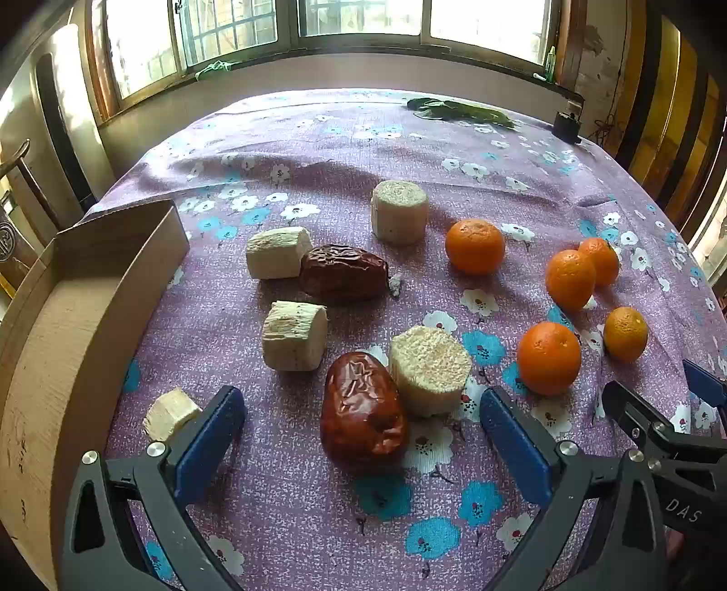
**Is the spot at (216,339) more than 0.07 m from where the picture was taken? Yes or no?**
yes

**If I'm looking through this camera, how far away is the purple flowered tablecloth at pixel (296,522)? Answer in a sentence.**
In this image, the depth of the purple flowered tablecloth at pixel (296,522) is roughly 0.081 m.

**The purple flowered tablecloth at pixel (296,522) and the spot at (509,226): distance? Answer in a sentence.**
Measured point to point, the purple flowered tablecloth at pixel (296,522) and the spot at (509,226) are 0.219 m apart.

